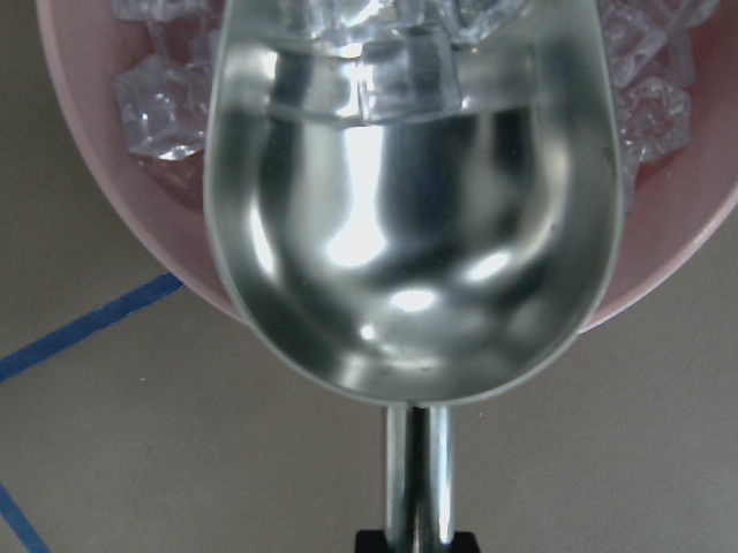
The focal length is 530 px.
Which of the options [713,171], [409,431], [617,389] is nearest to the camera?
[409,431]

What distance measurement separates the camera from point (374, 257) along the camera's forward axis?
5.14 inches

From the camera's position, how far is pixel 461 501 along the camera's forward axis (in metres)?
0.270

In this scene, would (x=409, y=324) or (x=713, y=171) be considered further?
(x=713, y=171)

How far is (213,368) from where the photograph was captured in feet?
0.839

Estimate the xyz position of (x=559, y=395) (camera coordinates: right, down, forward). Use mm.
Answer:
(92, 59, 260)

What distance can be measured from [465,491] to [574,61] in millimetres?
213

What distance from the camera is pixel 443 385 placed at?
11.9cm

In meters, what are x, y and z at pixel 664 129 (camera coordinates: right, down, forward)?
(0.095, -0.047, 0.171)

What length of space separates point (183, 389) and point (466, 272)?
0.180 meters

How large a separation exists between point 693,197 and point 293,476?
0.213 metres

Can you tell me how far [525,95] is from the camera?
0.132 meters

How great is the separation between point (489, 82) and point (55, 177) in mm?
201

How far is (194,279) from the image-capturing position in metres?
0.151

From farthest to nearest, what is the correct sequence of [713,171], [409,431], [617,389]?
[617,389]
[713,171]
[409,431]

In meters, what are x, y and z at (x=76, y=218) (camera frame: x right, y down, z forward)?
(-0.133, -0.026, 0.242)

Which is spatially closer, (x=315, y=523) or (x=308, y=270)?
(x=308, y=270)

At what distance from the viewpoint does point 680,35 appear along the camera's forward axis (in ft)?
0.543

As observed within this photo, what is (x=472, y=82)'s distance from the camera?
5.13 inches

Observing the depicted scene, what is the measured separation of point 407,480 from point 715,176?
12.1 cm

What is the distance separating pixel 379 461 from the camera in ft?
0.869

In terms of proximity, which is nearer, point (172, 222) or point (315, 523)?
point (172, 222)

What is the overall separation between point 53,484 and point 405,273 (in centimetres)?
24.1
